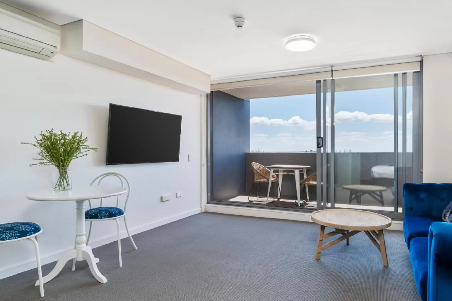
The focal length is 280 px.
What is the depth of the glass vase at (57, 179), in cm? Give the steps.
Edge pixels: (67, 168), (67, 190)
Real span ~ 19.9 cm
Apparent span = 190 - 168 = 22 px
Depth = focal length * real span / apparent span = 280 * 19.9 / 22 = 253.3 cm
